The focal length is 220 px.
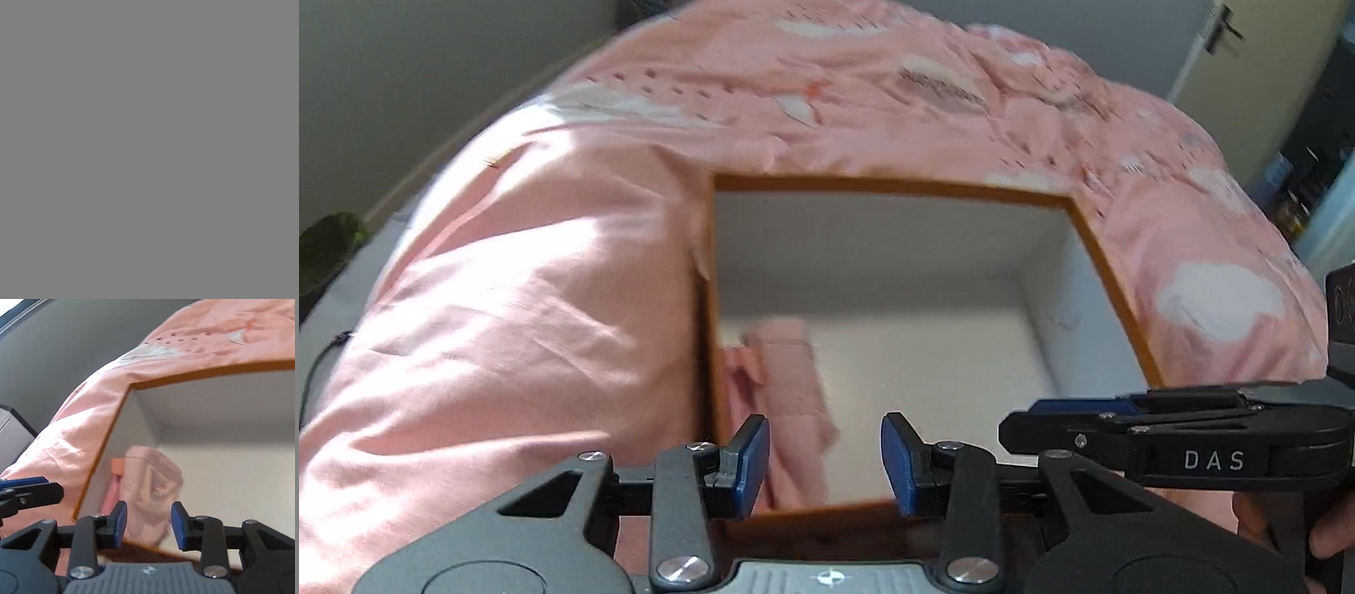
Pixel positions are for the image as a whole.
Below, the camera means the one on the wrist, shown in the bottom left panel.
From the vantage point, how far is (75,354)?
134.2 cm

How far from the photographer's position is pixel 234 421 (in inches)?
12.43

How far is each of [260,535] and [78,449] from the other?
291mm

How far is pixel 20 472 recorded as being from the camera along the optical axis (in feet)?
1.004

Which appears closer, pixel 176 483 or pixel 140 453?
pixel 140 453

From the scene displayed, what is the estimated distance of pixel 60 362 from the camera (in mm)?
1298

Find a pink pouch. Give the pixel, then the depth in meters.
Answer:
(153, 488), 0.286 meters

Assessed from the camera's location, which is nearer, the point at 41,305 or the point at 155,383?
the point at 155,383

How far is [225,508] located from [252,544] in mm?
220

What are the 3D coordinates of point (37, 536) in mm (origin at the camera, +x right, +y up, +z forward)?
(-44, -36, 78)

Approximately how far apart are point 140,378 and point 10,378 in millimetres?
1098

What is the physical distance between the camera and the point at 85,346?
1369 millimetres

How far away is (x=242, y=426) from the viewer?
32.0 cm

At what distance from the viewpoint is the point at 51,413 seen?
53.10 inches

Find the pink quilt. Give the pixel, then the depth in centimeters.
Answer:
(244,324), 50.6 centimeters

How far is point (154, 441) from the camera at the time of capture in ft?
1.288

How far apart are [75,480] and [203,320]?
62.8 centimetres

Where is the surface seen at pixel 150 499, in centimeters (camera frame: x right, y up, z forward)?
(0.4, -6.5, 27.6)

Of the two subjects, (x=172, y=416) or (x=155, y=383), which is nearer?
(x=155, y=383)
